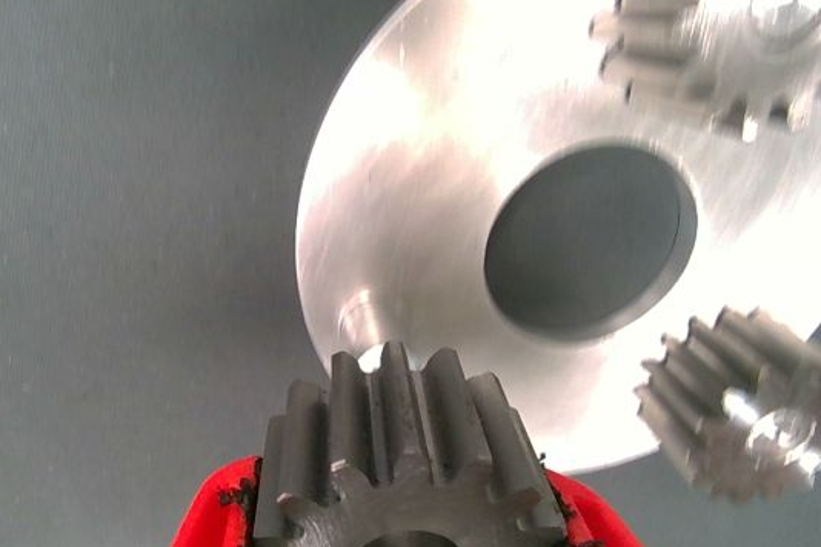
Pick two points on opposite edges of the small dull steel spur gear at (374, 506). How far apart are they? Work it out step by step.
True span ≈ 3.6 cm
Edge pixels: (254, 536), (540, 467)
Span in the image = √((540 - 254)² + (536 - 467)²) = 294 px
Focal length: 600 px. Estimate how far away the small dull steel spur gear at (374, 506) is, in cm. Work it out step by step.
Distance from the camera = focal length · true span / span in the image = 600 · 3.6 / 294 = 7.3 cm
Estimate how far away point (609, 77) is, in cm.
12.0
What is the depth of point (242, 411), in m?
0.167
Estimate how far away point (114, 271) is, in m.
0.143
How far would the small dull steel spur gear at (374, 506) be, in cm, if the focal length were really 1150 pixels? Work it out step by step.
Distance from the camera = focal length · true span / span in the image = 1150 · 3.6 / 294 = 14.1 cm
